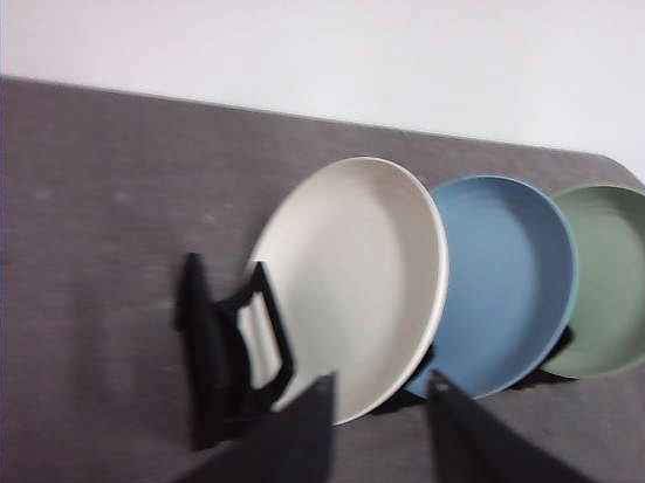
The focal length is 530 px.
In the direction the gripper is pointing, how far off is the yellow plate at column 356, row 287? 26.8 centimeters
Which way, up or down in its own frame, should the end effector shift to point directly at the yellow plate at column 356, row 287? down
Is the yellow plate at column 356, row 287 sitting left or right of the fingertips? left
